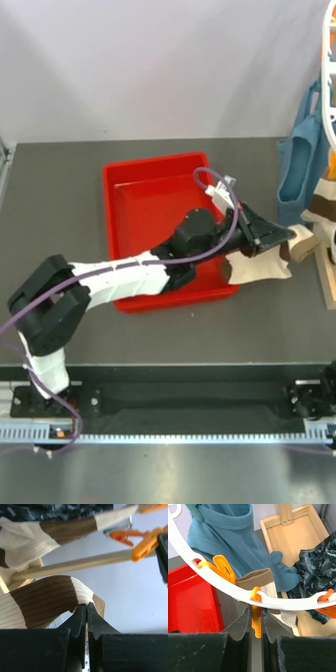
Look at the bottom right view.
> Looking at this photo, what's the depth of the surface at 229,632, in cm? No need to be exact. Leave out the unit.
8
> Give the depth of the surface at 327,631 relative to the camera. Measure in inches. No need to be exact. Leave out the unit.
17
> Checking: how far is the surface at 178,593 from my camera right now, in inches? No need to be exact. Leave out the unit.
26
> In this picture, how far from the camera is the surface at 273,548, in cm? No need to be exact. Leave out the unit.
61
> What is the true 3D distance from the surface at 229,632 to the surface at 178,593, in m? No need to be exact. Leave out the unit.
0.67
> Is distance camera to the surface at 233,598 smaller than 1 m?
yes
